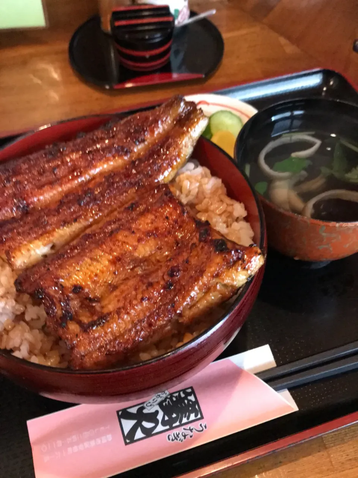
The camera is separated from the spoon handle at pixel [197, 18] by 518 millimeters.
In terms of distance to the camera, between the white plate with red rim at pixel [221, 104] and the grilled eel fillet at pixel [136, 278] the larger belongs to the white plate with red rim.
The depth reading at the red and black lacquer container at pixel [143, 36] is 458 millimeters.
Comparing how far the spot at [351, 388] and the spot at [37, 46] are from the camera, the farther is the spot at [37, 46].
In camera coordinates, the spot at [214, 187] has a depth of 359 millimeters.
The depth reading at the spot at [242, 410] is 319 millimeters.
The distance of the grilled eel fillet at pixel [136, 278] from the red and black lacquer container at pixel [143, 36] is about 250 millimeters.
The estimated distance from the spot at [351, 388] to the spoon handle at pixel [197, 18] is 373 millimeters.
